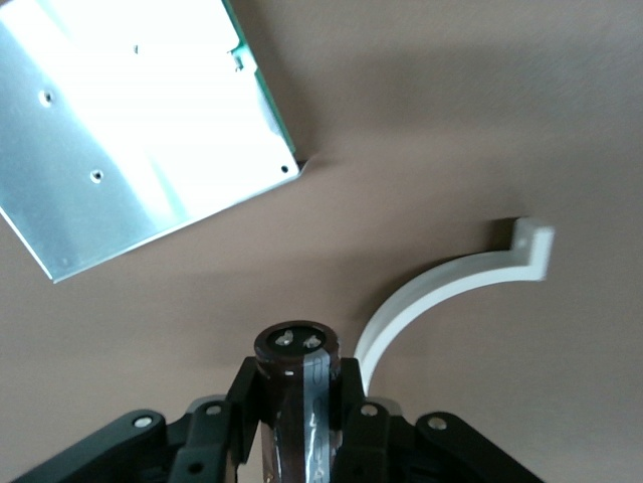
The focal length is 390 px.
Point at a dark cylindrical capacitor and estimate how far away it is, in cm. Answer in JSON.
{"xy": [297, 352], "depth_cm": 13.0}
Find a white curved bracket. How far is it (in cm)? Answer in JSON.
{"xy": [520, 264], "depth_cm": 18.5}
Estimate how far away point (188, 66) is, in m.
0.144
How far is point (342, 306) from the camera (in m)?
0.222
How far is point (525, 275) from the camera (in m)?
0.183
